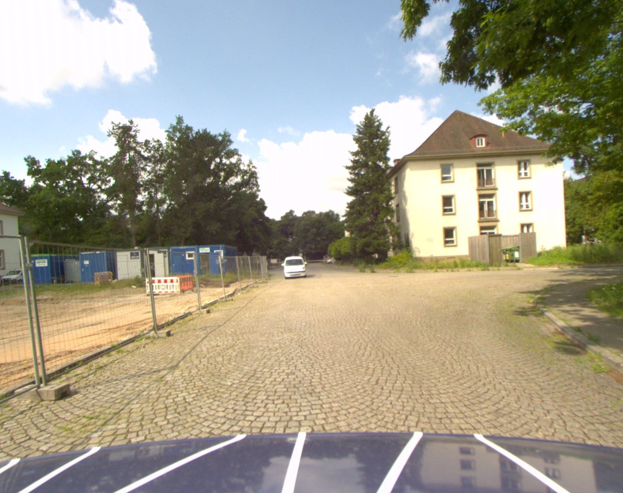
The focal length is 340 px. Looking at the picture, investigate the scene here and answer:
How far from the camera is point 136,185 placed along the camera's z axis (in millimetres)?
52460

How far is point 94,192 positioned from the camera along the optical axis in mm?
62289

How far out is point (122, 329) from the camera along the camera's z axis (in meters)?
11.3

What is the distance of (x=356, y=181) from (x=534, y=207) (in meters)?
19.6

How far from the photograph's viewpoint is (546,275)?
63.6 feet

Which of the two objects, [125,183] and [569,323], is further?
[125,183]

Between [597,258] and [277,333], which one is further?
[597,258]

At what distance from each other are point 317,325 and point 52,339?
27.7ft

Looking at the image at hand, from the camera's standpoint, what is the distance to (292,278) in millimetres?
28600

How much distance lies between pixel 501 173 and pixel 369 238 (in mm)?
16252

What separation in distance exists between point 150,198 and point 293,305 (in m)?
46.9

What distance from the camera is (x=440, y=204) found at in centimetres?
3838

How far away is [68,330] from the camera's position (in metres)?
11.7

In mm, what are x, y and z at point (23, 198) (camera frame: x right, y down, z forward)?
(-56264, -9356, 65966)

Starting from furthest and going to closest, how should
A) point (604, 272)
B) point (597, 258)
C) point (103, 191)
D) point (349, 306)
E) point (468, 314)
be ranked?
1. point (103, 191)
2. point (597, 258)
3. point (604, 272)
4. point (349, 306)
5. point (468, 314)

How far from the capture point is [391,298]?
12833 mm

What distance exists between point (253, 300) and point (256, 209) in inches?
2422

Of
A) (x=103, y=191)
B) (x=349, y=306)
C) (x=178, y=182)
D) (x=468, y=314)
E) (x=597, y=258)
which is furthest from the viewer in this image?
(x=103, y=191)

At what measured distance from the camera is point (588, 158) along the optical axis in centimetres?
5187

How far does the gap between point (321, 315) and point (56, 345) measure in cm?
763

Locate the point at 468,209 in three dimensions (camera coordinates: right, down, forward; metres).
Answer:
(17.24, -3.95, 38.38)

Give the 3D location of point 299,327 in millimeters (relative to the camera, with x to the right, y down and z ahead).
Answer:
(-295, 1939, 8140)

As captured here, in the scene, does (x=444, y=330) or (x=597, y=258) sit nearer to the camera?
(x=444, y=330)
